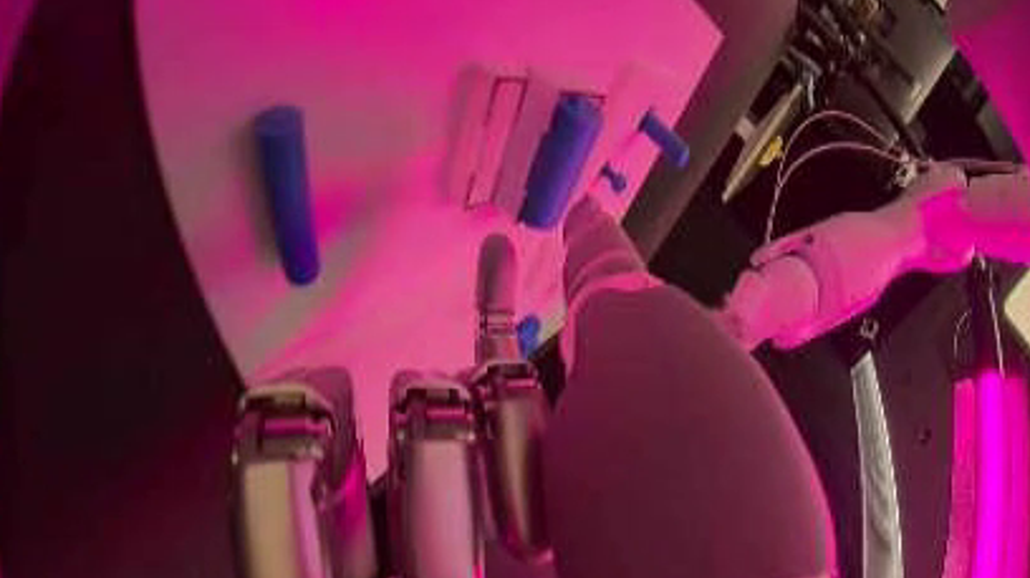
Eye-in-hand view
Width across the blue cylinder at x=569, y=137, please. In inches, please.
0.9 inches
